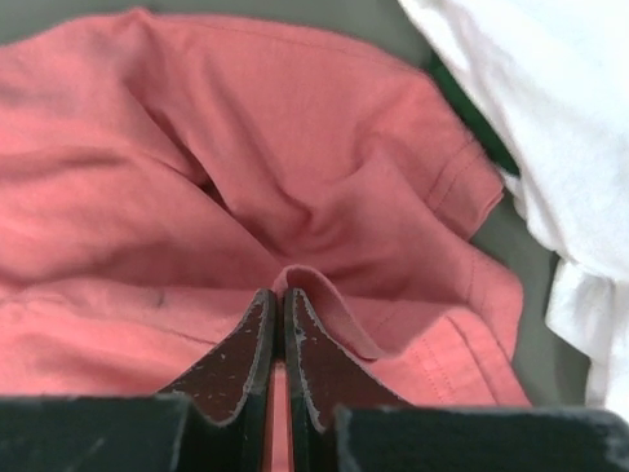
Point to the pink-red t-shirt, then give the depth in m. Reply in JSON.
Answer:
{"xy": [140, 172], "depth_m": 0.230}

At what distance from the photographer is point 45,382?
25.6 cm

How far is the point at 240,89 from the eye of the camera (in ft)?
0.731

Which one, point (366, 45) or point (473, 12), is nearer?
point (473, 12)

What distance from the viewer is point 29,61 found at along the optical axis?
0.748ft

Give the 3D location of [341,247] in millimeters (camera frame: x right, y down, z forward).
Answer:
(12, 5, 223)

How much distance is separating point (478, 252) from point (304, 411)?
0.154 meters

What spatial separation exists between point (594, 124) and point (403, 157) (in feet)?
0.243

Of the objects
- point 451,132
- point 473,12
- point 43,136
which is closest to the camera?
point 473,12

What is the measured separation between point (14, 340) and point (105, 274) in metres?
0.063

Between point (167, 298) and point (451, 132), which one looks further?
point (167, 298)

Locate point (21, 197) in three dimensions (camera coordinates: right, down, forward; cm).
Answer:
(-14.5, -1.9, 24.3)

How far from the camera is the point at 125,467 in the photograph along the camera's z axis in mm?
31

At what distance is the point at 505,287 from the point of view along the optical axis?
0.677 feet

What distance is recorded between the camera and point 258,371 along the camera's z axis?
88mm

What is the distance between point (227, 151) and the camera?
0.222 meters

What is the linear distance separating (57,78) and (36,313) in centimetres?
11.6

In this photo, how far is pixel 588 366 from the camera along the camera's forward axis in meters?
0.216
